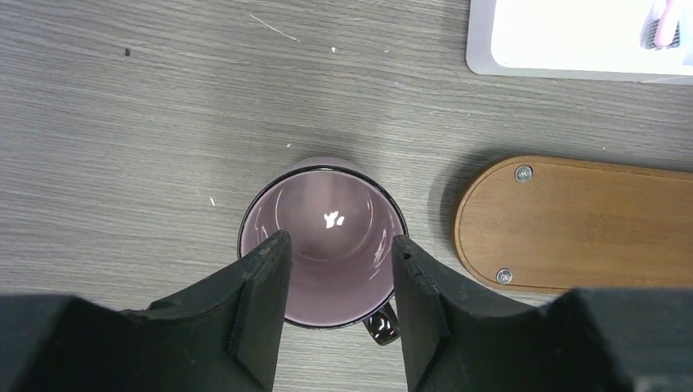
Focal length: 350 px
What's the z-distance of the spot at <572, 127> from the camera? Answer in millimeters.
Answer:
It's about 264mm away.
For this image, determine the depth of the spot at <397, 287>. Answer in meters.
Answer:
It's roughly 0.126m from the lens.
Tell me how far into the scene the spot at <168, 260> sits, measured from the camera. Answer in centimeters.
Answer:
Its depth is about 26.5cm.
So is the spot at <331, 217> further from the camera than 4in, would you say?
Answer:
yes
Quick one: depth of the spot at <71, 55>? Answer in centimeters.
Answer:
It's roughly 23.1cm from the lens.
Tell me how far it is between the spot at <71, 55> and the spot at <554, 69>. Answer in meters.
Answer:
Around 0.314m.
